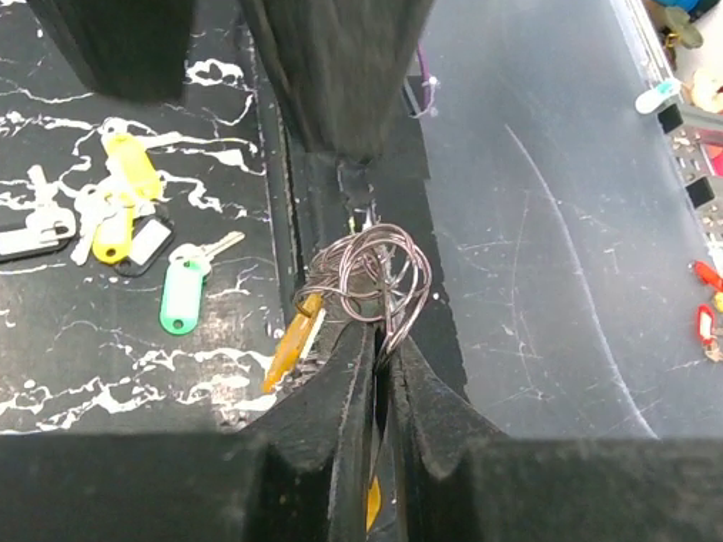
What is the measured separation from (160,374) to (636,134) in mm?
605

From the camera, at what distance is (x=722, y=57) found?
2.074 meters

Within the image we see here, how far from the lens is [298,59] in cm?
6.7

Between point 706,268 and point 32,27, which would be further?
point 706,268

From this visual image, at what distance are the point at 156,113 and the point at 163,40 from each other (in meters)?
0.337

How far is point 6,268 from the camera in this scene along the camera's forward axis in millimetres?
320

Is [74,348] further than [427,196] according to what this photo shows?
No

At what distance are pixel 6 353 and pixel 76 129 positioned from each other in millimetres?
151

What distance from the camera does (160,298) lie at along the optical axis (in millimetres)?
349

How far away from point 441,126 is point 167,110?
0.797 ft

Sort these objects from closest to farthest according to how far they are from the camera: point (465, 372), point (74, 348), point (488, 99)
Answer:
1. point (74, 348)
2. point (465, 372)
3. point (488, 99)

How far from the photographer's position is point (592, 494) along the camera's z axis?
31 millimetres

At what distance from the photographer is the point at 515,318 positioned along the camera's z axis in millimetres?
466

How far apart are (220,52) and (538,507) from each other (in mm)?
469

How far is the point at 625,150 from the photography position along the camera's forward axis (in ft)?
2.093

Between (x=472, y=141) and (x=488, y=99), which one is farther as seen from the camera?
(x=488, y=99)

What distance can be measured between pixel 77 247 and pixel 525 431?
0.338m

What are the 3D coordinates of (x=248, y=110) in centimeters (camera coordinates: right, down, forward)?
(-8.6, -12.3, 43.3)

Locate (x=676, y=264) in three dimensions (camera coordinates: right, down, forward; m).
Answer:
(0.345, -0.007, 0.595)

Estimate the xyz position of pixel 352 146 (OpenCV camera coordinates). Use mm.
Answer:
(-1, -17, 75)

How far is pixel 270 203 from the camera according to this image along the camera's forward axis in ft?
1.342

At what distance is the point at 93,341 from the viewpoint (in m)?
0.324

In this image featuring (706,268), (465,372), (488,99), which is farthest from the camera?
(706,268)
